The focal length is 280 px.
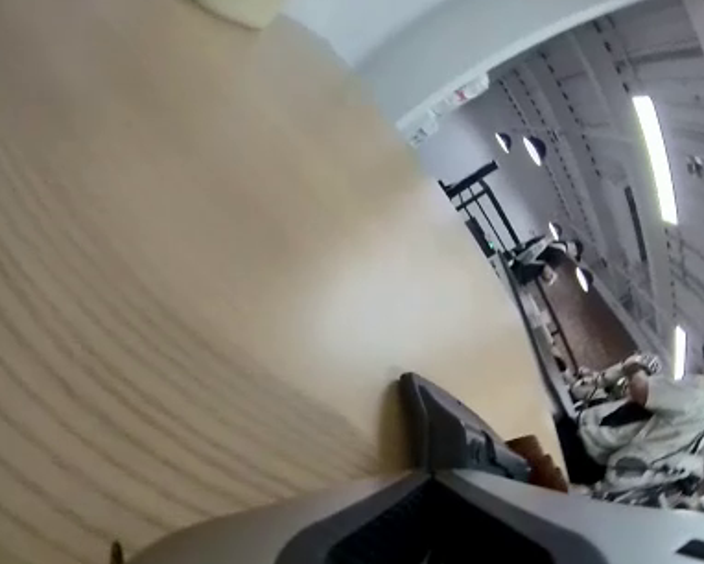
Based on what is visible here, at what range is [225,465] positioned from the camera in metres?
0.068

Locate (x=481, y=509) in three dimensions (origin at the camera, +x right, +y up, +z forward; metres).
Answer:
(0.035, -0.066, 0.057)

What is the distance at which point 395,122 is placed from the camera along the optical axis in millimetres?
1148

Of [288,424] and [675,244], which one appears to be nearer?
[288,424]

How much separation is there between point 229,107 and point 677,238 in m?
4.159

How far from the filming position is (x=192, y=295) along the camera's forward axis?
0.303ft

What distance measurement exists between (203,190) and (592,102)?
4267mm

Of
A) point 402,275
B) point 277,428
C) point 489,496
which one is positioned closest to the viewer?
point 489,496

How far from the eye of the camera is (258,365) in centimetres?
9.5

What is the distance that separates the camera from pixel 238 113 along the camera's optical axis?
17.2cm

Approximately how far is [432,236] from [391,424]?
0.308m

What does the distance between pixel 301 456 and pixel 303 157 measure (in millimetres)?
193

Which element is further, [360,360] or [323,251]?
[323,251]

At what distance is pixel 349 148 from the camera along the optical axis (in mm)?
300

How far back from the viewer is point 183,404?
7.1 cm

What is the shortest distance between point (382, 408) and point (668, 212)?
125.77 inches

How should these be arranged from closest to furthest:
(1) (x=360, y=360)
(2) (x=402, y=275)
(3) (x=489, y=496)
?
1. (3) (x=489, y=496)
2. (1) (x=360, y=360)
3. (2) (x=402, y=275)

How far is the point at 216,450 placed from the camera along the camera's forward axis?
0.069m

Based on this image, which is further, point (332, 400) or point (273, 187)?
point (273, 187)

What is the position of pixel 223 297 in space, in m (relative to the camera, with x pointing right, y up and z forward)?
(-0.046, -0.005, 0.101)

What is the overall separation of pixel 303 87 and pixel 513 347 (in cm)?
54.4

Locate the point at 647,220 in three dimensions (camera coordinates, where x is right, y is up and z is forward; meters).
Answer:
(3.592, 1.003, 2.272)

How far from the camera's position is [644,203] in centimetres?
224.2
